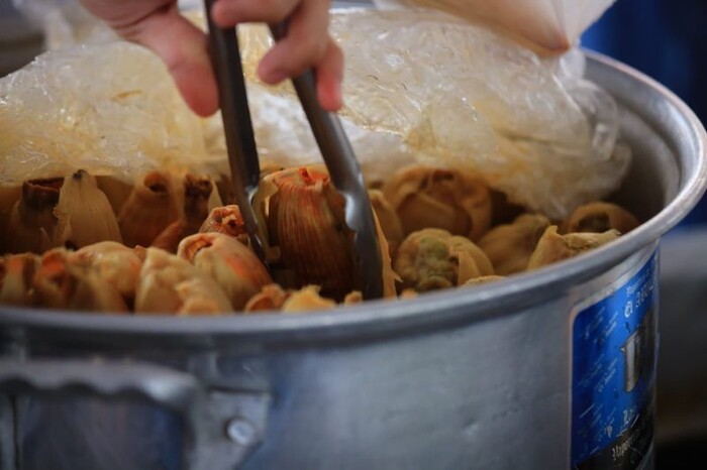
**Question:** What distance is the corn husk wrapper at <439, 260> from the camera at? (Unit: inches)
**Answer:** 39.3 inches

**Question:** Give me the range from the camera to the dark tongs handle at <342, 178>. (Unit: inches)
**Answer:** 35.7 inches

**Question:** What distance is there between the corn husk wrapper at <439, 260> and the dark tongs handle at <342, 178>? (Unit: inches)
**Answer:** 4.8 inches

